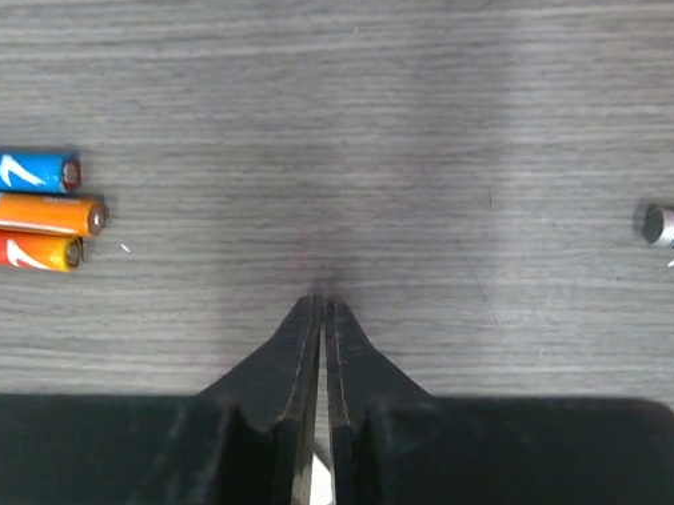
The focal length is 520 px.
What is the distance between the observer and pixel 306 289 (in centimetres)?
15.1

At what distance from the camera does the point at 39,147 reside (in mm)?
146

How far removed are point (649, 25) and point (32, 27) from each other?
162mm

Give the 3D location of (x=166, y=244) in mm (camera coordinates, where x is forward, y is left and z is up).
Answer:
(150, 49, 2)

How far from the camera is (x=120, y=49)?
14.0 centimetres

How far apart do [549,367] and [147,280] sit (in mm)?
120

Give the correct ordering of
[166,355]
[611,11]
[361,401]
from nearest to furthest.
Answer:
[361,401]
[611,11]
[166,355]

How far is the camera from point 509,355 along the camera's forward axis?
0.498 ft

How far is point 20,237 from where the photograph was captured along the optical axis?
143mm

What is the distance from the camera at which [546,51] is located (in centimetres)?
13.5

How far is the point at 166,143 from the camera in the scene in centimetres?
14.4

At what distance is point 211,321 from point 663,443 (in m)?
0.134

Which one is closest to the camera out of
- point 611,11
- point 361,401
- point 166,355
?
point 361,401

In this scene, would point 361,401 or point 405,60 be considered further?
point 405,60

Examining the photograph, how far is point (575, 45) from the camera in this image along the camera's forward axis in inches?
5.28

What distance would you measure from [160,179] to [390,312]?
0.075 metres

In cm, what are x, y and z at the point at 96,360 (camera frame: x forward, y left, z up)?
(15.8, 7.4, -3.3)

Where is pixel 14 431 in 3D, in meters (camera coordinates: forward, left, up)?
(0.033, 0.021, -0.011)

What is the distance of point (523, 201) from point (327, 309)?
0.201 ft

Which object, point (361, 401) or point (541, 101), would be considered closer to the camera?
point (361, 401)

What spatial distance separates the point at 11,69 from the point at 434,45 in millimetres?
116

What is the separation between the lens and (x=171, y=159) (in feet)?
0.475
